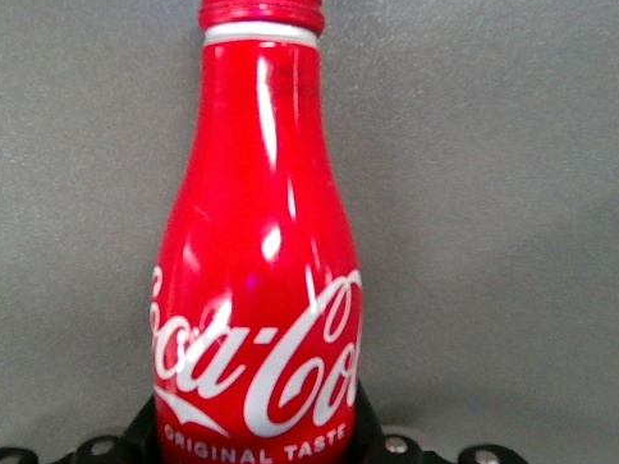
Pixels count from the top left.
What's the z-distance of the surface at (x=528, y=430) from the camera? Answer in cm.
16.7

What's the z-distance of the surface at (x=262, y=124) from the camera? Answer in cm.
9.5

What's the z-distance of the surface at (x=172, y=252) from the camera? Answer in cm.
9.7

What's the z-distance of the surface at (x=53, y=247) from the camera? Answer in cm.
14.5

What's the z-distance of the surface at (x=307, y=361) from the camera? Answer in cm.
9.4

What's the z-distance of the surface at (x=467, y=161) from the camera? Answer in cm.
15.1

